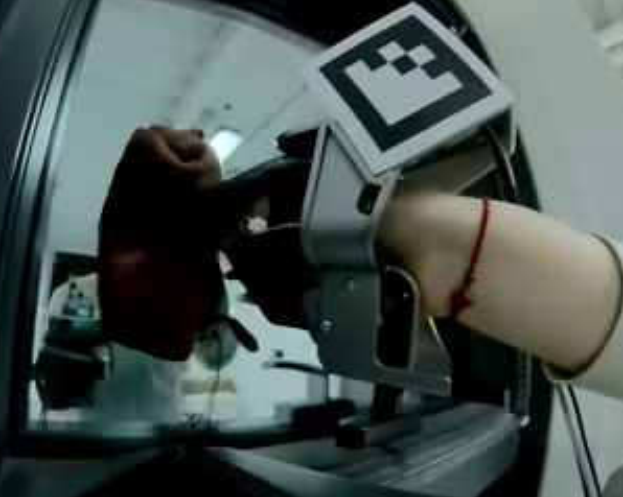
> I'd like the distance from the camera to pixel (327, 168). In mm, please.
134 mm
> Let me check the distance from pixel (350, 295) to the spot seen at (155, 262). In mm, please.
106 mm
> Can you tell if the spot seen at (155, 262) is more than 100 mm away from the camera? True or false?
true
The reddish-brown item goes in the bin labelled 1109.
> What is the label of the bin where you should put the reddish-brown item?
It should go in the bin labelled 1109.
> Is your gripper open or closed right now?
Closed on an item
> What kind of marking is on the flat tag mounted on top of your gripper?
Black-and-white square code pattern
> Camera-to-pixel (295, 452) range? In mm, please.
237 mm
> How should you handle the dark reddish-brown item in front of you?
Hold it securely, without squeezing too hard
